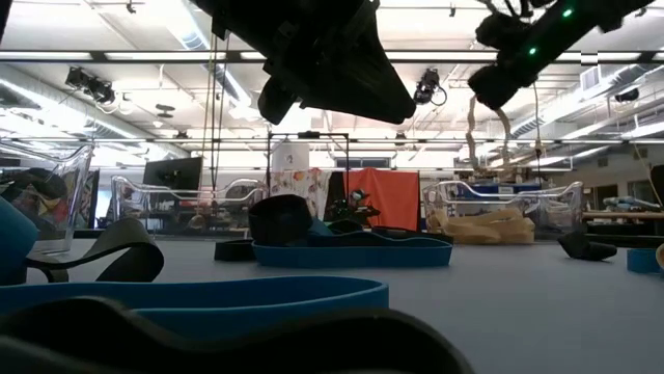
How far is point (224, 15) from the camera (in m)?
0.21
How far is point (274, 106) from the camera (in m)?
0.28
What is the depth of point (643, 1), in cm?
42.2
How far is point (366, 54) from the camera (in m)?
0.23
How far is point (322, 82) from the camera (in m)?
0.24
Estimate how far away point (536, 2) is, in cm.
45.7
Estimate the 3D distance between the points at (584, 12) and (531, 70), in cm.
9.3
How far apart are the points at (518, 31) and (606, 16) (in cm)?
10.6
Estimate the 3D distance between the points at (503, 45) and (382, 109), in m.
0.35
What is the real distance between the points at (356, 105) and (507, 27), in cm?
37.4
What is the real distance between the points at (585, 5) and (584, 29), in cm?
3.0
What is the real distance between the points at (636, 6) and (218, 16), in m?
0.52
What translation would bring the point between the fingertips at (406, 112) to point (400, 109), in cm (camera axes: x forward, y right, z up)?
-1.4, -0.7, -0.1
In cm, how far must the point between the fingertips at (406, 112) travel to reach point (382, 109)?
1.8
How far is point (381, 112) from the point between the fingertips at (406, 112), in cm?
1.9
